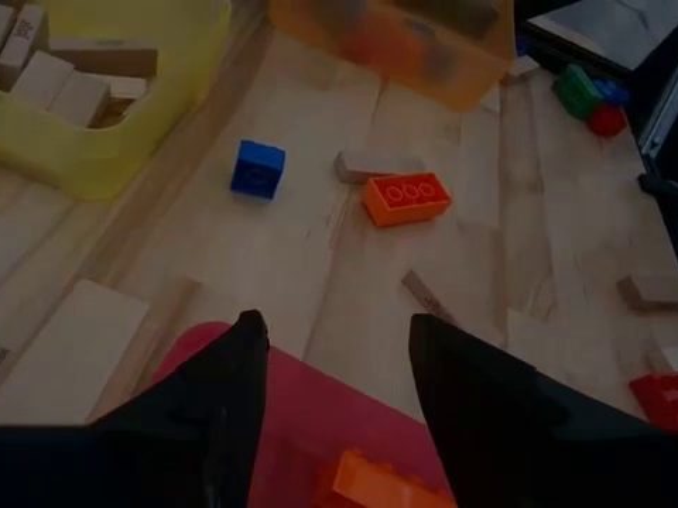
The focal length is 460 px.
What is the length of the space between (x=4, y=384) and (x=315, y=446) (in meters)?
0.156

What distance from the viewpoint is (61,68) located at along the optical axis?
0.940ft

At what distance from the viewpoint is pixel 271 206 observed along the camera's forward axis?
0.328 m

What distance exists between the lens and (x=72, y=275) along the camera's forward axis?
9.62 inches

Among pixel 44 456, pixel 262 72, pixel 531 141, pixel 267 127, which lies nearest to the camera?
pixel 44 456

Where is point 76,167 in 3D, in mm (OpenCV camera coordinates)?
(-149, -49, 248)

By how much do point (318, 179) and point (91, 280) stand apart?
183 millimetres

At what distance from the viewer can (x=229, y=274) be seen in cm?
28.2

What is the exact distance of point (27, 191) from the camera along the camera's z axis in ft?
0.864

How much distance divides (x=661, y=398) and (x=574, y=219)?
0.180m

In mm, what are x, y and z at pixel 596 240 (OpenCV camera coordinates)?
(241, -12, 447)

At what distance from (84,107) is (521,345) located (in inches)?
13.40

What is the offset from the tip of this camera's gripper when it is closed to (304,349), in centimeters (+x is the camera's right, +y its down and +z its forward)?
(-2.2, 3.7, 16.2)

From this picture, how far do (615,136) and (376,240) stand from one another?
426 mm

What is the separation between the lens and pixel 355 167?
0.364 m

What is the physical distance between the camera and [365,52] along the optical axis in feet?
1.541

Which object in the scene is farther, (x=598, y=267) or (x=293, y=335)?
(x=598, y=267)

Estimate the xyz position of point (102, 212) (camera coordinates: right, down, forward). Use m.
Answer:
(-0.148, -0.026, 0.274)

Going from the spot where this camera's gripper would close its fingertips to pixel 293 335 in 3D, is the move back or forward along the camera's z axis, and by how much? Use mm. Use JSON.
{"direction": "forward", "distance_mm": 165}

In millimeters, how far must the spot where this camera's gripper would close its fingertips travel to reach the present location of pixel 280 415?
153

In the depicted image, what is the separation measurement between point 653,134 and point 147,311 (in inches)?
25.26

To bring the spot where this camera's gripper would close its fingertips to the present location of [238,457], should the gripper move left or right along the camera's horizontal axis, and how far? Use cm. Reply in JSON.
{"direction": "left", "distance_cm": 1.8}

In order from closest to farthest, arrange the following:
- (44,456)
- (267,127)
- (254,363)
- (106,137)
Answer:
(44,456) < (254,363) < (106,137) < (267,127)

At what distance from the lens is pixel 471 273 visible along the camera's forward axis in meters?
0.361

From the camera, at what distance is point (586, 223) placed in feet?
1.506

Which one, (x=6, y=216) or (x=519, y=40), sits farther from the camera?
(x=519, y=40)

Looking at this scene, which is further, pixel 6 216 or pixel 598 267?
pixel 598 267
